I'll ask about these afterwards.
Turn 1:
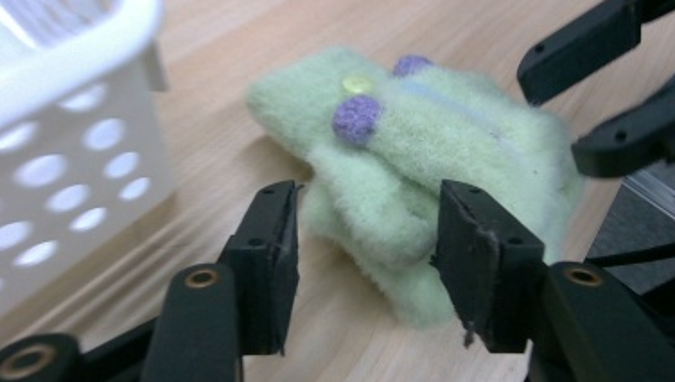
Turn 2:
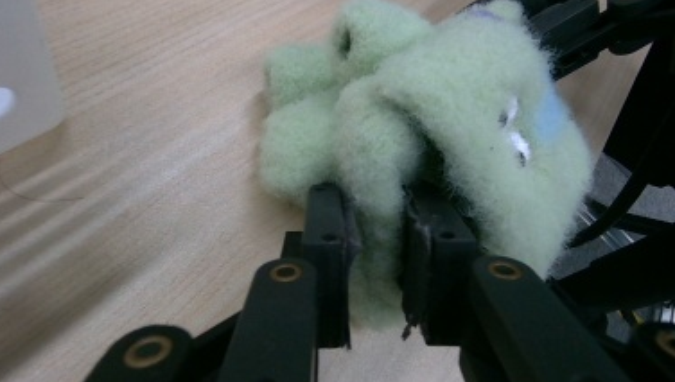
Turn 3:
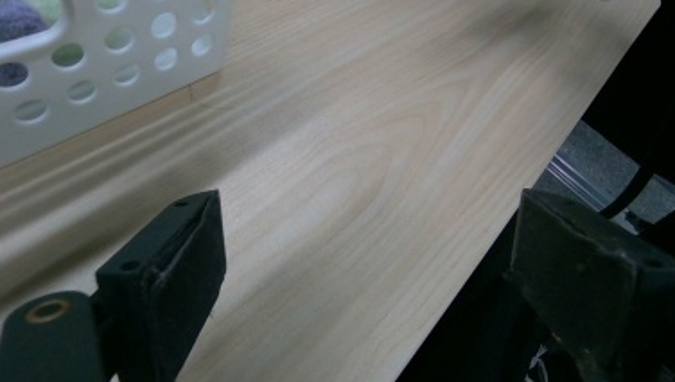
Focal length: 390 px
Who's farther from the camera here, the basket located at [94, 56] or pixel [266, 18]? pixel [266, 18]
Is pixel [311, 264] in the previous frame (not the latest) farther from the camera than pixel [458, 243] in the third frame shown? no
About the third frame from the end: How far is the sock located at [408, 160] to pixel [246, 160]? 7.0 centimeters
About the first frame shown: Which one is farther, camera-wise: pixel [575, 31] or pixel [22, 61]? pixel [575, 31]
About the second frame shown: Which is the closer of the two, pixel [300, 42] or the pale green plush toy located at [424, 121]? the pale green plush toy located at [424, 121]
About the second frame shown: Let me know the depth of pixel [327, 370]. 10.1 centimeters
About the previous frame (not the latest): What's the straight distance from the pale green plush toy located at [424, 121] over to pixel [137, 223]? 7.3 centimeters
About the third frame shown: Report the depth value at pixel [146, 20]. 11.7 centimeters
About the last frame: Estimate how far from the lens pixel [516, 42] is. 25.7 centimeters
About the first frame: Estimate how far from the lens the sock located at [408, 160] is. 11.5 centimeters
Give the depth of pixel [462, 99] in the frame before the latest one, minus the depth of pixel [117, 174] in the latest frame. -4.7 centimeters
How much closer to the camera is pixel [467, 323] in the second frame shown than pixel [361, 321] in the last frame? 6.5 centimeters
